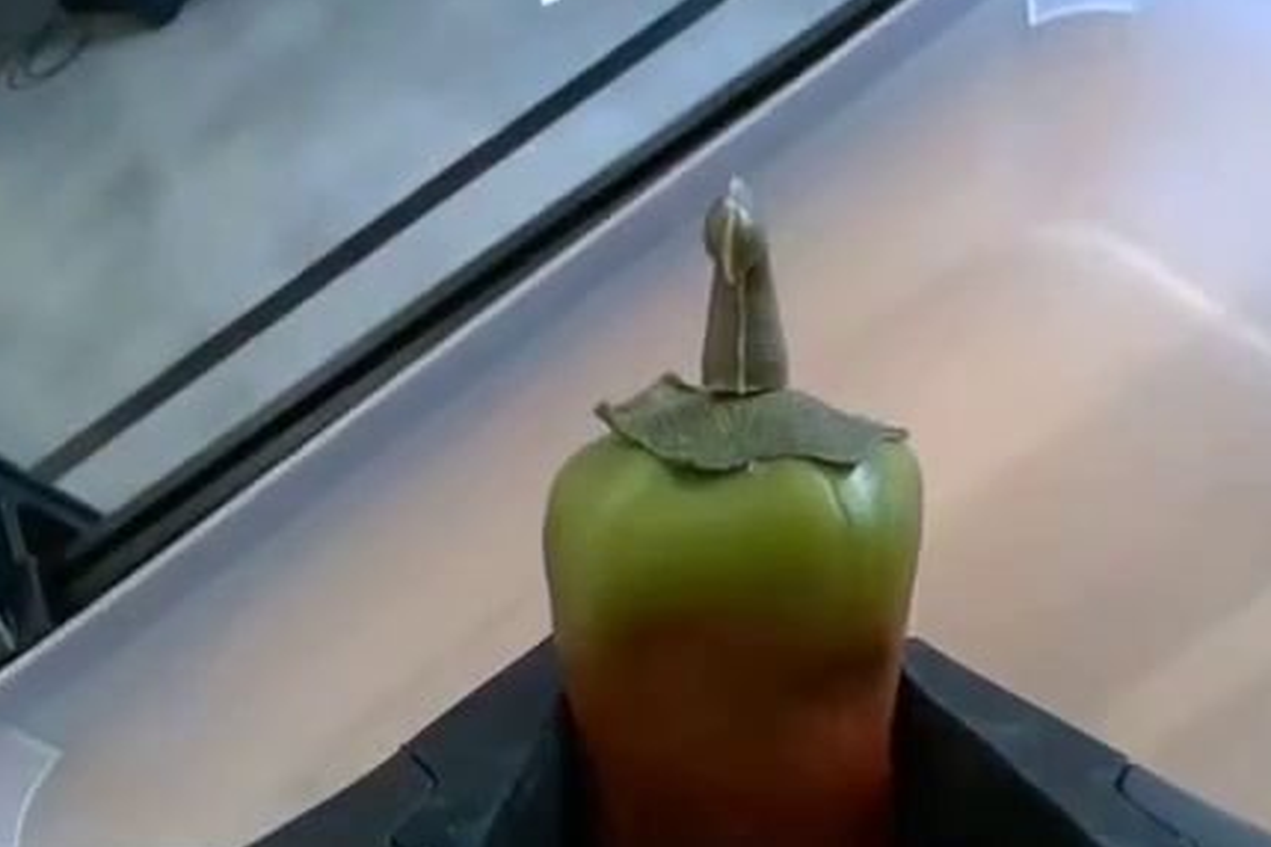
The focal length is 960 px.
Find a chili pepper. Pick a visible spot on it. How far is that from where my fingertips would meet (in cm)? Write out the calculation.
Where the fingertips would meet: pixel (731, 692), depth ≈ 11.0 cm
Chili pepper: pixel (730, 635), depth ≈ 8.5 cm
Forward = object depth − fingertip depth = 8.5 − 11.0 = -2.5 cm
Right of the fingertips ≈ -0.2 cm
Down from the fingertips ≈ -0.9 cm
Distance = √(forward² + right² + down²) = √((-2.5)² + (-0.2)² + (-0.9)²) = 2.7 cm
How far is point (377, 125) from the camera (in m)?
1.812
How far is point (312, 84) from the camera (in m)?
1.940
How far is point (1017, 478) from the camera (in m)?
0.187
